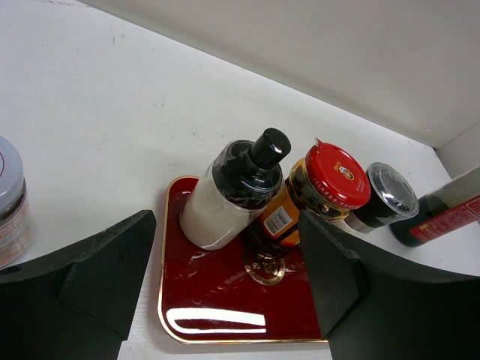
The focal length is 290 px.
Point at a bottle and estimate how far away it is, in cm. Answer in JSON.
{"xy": [244, 178], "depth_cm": 22.8}
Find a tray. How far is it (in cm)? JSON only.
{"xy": [212, 303], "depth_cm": 27.8}
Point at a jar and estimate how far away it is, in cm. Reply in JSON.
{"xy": [13, 205], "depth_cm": 17.9}
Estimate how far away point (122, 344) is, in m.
0.11
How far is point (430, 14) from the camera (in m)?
0.51
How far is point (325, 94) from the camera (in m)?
0.65
